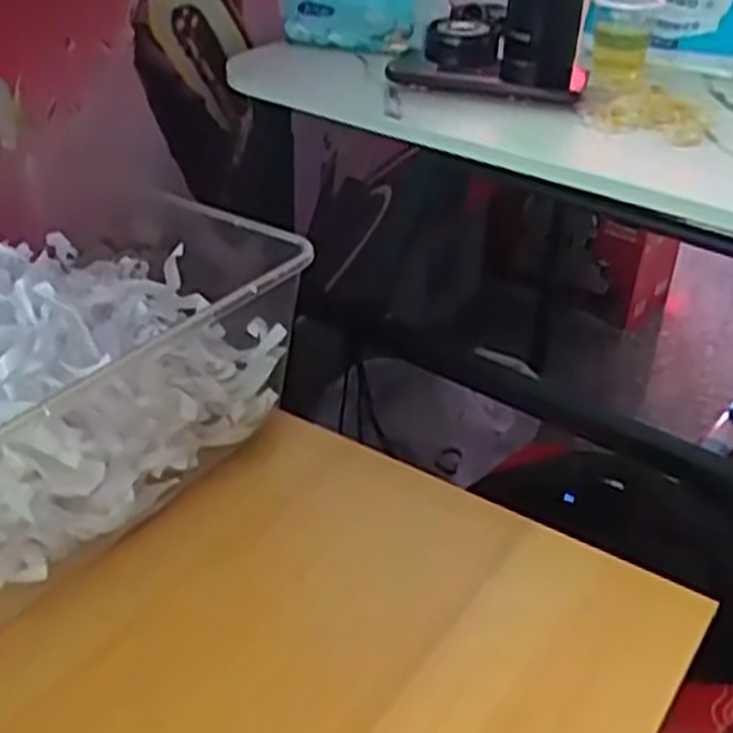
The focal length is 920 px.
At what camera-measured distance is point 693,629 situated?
531mm

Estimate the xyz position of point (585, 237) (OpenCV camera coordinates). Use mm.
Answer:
(400, -236, 1671)

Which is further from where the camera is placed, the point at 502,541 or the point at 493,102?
the point at 493,102

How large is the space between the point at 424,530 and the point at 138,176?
423mm

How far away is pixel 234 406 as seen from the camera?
0.628 meters

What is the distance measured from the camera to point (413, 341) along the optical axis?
0.876 metres

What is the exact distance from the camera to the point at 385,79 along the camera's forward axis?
0.744m

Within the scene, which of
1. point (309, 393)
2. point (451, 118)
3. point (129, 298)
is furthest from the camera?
point (309, 393)

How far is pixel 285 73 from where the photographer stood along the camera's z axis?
79.6 centimetres

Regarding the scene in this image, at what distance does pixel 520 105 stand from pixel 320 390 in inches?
29.41

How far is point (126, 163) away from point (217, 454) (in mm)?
312

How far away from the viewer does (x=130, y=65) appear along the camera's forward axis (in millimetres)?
771

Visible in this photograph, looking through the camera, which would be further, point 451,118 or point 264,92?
point 264,92

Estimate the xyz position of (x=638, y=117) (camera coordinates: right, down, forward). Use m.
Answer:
(0.220, -0.202, 0.741)

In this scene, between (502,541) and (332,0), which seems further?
(332,0)

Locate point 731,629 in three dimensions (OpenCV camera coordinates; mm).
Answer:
(285, 206, 718)

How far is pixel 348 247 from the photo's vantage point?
121.9 cm

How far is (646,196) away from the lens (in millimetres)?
620

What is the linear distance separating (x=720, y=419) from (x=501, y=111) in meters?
1.154

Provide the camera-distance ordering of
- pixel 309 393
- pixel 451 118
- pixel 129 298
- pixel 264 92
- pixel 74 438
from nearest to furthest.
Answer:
pixel 74 438
pixel 129 298
pixel 451 118
pixel 264 92
pixel 309 393

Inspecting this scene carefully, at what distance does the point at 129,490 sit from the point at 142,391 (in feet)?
0.198

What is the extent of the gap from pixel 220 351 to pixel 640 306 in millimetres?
1424

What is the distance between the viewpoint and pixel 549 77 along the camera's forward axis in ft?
2.441
